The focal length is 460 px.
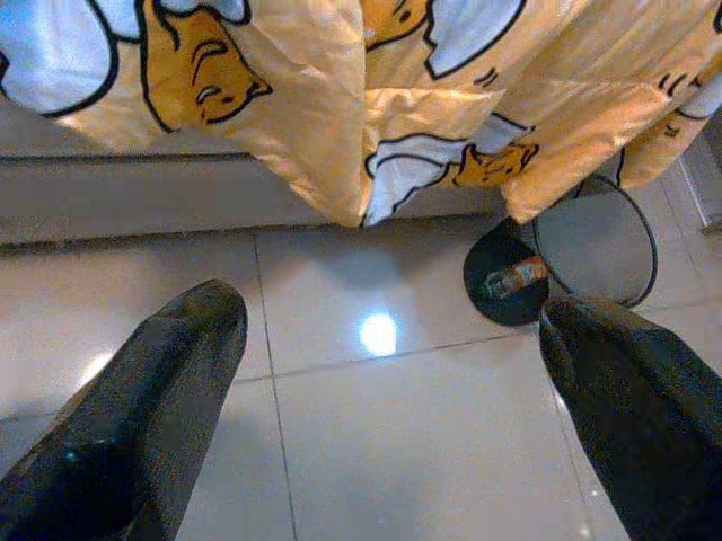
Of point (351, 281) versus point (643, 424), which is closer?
point (643, 424)

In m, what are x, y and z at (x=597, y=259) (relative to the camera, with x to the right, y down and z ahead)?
(0.443, -0.013, 0.849)

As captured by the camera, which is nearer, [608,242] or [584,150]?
[584,150]

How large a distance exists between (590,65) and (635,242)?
40.7 cm

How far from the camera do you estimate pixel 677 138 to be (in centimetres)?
72.5

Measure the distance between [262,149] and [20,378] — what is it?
514 mm

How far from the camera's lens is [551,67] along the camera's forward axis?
500 mm

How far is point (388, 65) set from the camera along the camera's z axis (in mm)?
443

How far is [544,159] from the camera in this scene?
0.673 m

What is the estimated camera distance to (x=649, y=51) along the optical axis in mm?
520

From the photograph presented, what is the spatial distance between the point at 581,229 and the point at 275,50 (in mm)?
716

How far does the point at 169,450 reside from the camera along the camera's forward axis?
2.60 inches

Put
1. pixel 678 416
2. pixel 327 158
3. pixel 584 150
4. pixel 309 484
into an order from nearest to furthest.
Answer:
pixel 678 416 → pixel 327 158 → pixel 584 150 → pixel 309 484

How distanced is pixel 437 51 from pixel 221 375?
0.429 metres

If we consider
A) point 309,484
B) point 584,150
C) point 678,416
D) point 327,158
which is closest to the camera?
point 678,416

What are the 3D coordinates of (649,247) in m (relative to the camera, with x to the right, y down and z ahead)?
(0.494, -0.033, 0.776)

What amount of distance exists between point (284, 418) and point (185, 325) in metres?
0.746

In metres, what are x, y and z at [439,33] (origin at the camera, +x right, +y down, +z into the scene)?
(0.074, -0.217, 0.422)

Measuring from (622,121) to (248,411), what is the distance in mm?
700

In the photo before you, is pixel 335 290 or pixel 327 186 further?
pixel 335 290

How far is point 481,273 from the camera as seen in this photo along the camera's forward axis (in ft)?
3.082

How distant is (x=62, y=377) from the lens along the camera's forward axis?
2.258 ft

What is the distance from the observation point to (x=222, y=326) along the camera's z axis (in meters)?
0.088
